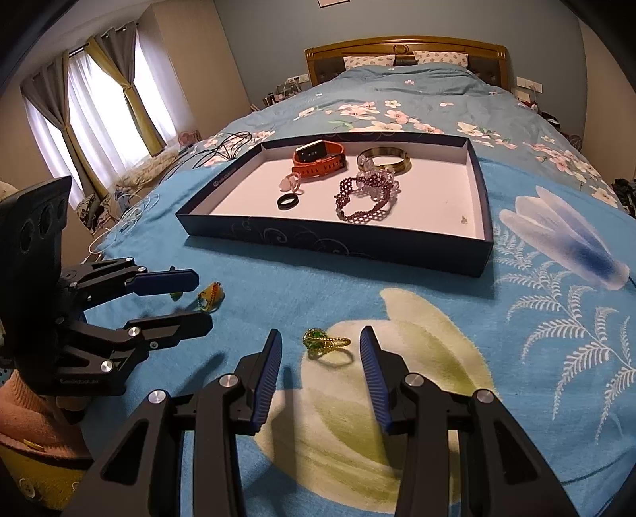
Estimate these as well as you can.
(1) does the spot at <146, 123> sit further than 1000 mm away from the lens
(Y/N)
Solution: Y.
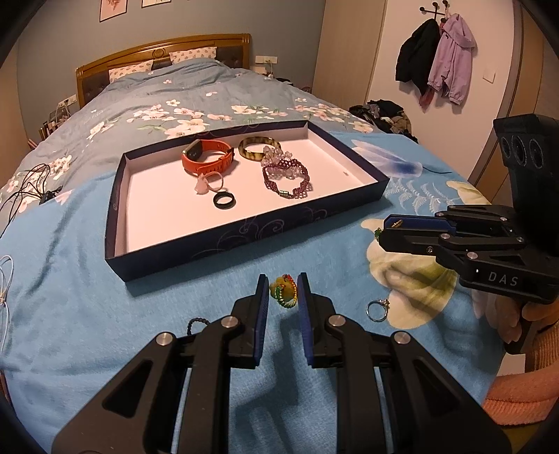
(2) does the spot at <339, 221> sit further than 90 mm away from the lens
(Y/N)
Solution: Y.
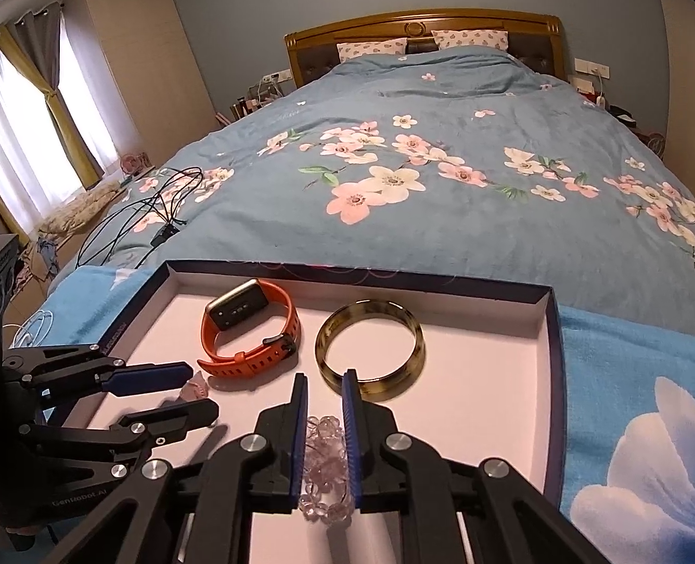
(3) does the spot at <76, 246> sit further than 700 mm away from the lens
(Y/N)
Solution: Y.
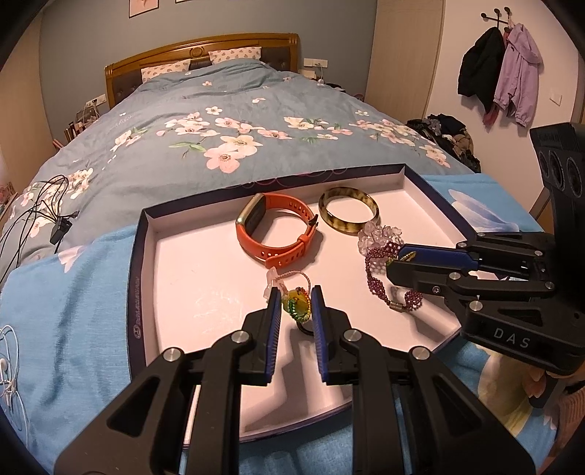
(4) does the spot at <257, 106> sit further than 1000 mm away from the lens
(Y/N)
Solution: N.
